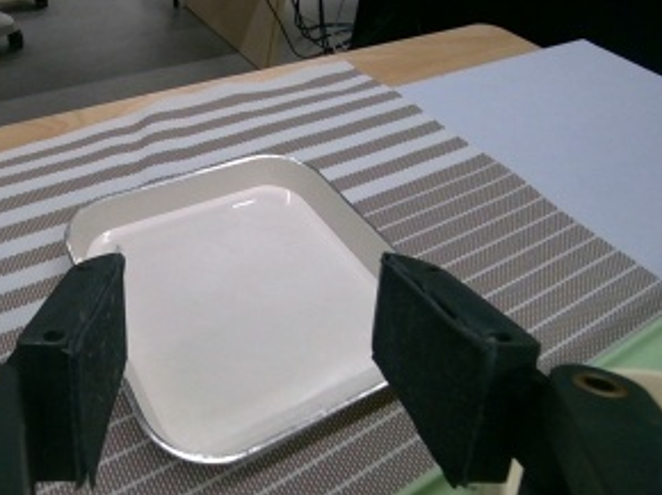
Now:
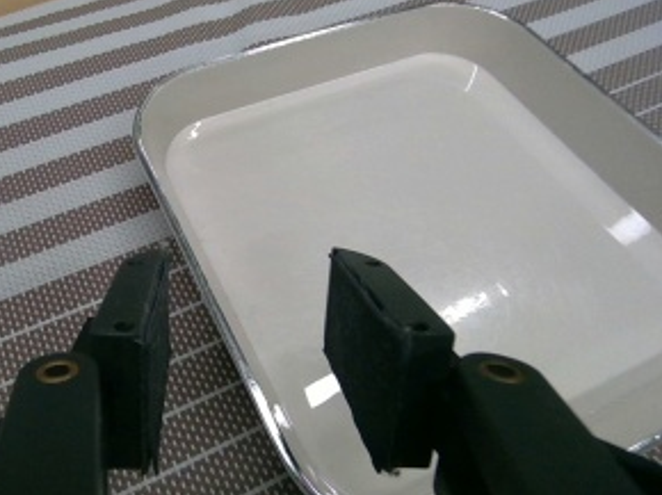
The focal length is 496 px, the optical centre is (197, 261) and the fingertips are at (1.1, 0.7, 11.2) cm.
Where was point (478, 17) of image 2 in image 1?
[289, 165]
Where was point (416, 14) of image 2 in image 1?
[251, 163]
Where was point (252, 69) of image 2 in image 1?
[145, 197]
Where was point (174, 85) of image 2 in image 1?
[92, 208]
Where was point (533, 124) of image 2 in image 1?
[325, 230]
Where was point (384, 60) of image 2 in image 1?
[234, 190]
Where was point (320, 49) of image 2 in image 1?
[189, 184]
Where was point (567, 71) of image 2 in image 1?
[340, 201]
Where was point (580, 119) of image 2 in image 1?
[349, 229]
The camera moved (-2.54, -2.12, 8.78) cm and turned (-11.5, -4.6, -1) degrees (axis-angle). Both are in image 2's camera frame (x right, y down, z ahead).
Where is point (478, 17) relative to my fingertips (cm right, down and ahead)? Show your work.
In image 1: (289, 165)
Lens distortion: small
Without the rotation = (289, 165) rotated by (11.5, 4.6, 1) degrees = (341, 55)
Disparity in x = 341 − 478 = -137 px
Pixels from centre = 341 − 197 = 144 px
Depth = (focal length × move right − pixels from centre × move ahead) ÷ disparity = (496 × (-2.54) − 144 × 8.78) ÷ (-137) = (-1259.84 − 1264.32) ÷ (-137) = -2524.16 ÷ (-137) = 18.4 cm
Right of the camera ≈ 10.6 cm
Down from the camera ≈ -9.2 cm
From the fingertips = (right, down, depth) − fingertips = (10.6, -9.2, 18.4) − (1.1, 0.7, 11.2) = (9.5, -9.9, 7.2) cm
If I closed now, would that point be between the fingertips? no
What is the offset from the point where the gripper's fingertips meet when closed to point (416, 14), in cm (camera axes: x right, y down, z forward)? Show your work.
In image 1: (251, 163)
Lens distortion: small
Without the rotation = (251, 163) rotated by (11.5, 4.6, 1) degrees = (299, 53)
Disparity in x = 299 − 416 = -117 px
Pixels from centre = 299 − 197 = 102 px
Depth = (focal length × move right − pixels from centre × move ahead) ÷ disparity = (496 × (-2.54) − 102 × 8.78) ÷ (-117) = (-1259.84 − 895.56) ÷ (-117) = -2155.4 ÷ (-117) = 18.4 cm
Right of the camera ≈ 8.3 cm
Down from the camera ≈ -9.2 cm
From the fingertips = (right, down, depth) − fingertips = (8.3, -9.2, 18.4) − (1.1, 0.7, 11.2) = (7.2, -9.9, 7.2) cm
If I closed now, would that point be between the fingertips? no
